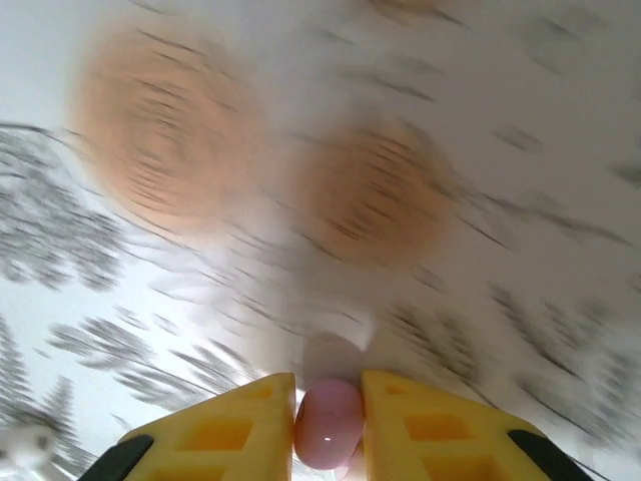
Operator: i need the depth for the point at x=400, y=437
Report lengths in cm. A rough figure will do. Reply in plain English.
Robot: The distance from the camera to the point at x=400, y=437 is 6 centimetres.
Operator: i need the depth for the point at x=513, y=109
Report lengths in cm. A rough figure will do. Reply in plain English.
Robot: The distance from the camera to the point at x=513, y=109 is 6 centimetres.
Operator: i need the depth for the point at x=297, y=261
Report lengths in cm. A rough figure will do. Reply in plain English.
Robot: The distance from the camera to the point at x=297, y=261 is 8 centimetres.
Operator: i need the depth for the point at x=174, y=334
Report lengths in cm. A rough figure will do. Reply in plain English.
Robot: The distance from the camera to the point at x=174, y=334 is 10 centimetres.
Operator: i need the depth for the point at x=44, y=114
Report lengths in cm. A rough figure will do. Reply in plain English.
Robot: The distance from the camera to the point at x=44, y=114 is 8 centimetres.
